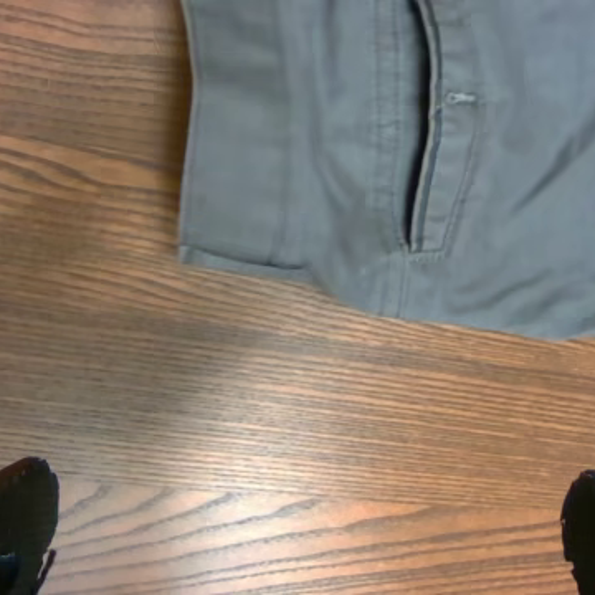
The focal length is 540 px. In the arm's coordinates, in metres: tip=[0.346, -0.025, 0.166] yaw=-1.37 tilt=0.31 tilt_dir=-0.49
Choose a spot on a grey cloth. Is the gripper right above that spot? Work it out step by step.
Grey cloth: pixel (541, 167)
Where the gripper would land: (241, 292)
Offset right in the image ≈ 0.156 m
Offset up in the image ≈ 0.062 m
Image right, in the arm's axes = (cos(yaw), sin(yaw)) = (cos(-1.37), sin(-1.37)) = (0.199, -0.980)
Image up, in the arm's axes = (-sin(yaw), cos(yaw)) = (0.980, 0.199)
Move = offset right × image right + offset up × image up = 0.156 × (0.199, -0.980) + 0.062 × (0.980, 0.199) = (0.092, -0.141) m
Target = tip + move = (0.346, -0.025) + (0.092, -0.141) = (0.438, -0.166) m
Distance to move = √(0.092² + (-0.141)²) = 0.168 m
Lined up (within 0.02 m)? 0.168 ≥ 0.02, so no
